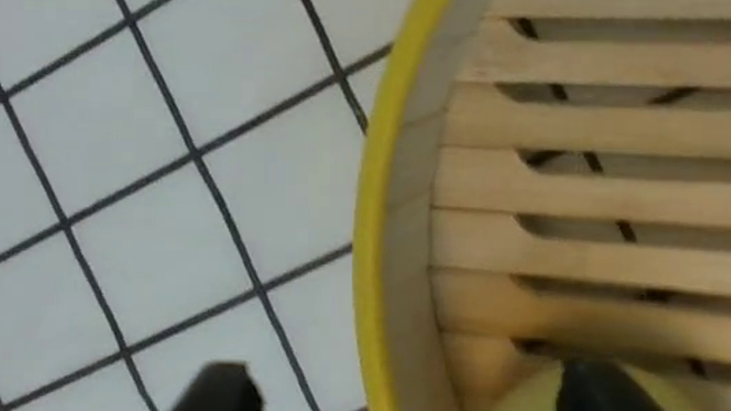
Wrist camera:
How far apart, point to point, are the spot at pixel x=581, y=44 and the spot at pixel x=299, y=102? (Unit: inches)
about 2.8in
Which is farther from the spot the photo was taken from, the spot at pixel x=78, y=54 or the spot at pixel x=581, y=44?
the spot at pixel x=78, y=54
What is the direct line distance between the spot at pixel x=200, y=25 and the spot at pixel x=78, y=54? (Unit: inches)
about 1.5in
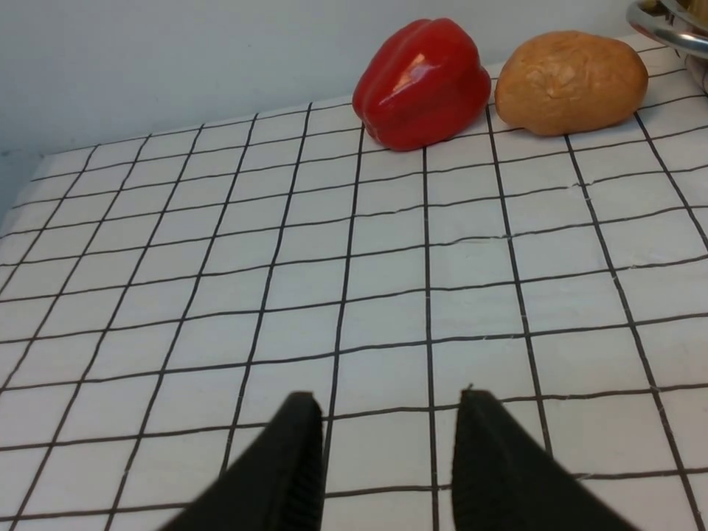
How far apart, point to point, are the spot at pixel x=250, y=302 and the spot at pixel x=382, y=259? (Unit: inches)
about 3.2in
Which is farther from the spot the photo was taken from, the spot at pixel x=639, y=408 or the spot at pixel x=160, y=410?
the spot at pixel x=160, y=410
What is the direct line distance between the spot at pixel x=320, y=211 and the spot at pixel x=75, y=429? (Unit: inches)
about 7.8in
